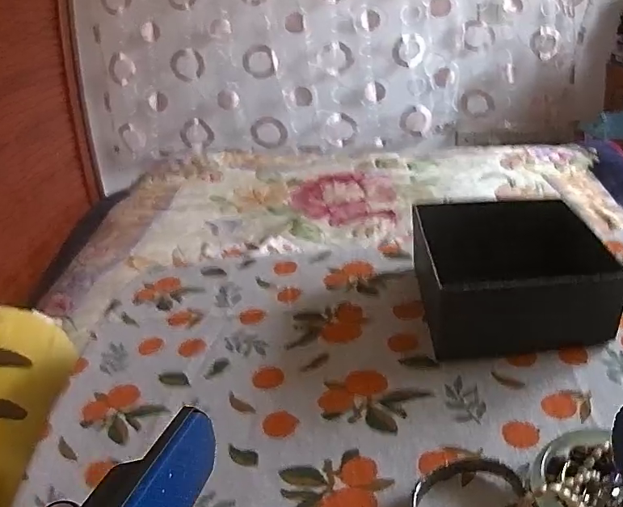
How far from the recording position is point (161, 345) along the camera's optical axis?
0.35 meters

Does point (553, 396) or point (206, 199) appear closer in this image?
point (553, 396)

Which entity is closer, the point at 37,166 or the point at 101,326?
the point at 101,326

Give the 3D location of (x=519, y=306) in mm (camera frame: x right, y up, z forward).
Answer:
(123, -31, 276)

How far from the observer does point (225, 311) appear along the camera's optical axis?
384 millimetres

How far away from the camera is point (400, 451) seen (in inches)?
9.70

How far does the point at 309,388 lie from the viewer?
29.9 centimetres

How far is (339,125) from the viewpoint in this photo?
2.17m

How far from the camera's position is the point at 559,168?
128.9 cm

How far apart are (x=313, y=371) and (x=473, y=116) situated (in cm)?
206.3

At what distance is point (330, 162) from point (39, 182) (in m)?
0.82

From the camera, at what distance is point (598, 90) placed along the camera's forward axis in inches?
77.90

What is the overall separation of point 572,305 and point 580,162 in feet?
4.16

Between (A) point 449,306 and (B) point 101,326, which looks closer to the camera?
(A) point 449,306

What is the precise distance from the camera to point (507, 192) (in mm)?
1171

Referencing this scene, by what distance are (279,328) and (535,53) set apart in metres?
2.09

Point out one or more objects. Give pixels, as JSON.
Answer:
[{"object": "jade bangle", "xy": [577, 483]}, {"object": "open black box", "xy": [520, 276]}]

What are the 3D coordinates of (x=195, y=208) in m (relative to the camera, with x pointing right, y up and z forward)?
(-0.288, 0.111, 1.207)
